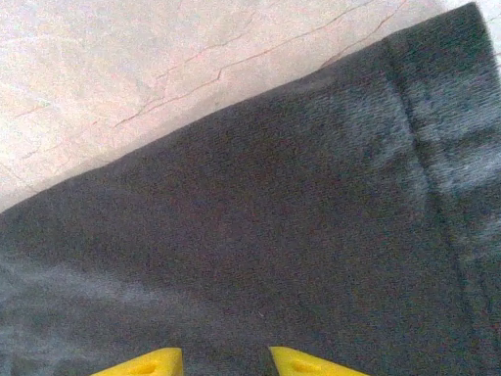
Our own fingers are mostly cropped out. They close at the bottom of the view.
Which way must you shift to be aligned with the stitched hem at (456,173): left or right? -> Right.
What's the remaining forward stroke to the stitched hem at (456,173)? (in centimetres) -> 4.7 cm.
